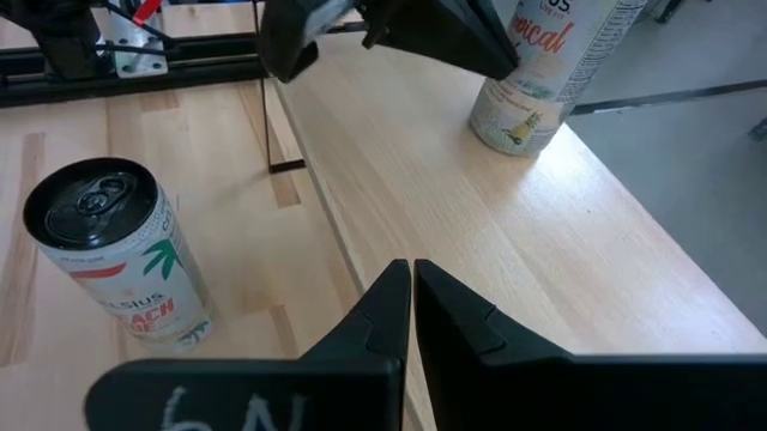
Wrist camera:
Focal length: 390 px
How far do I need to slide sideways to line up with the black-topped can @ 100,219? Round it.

About 14 cm to the left, I think.

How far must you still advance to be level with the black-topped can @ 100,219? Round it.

Looks like 7 cm.

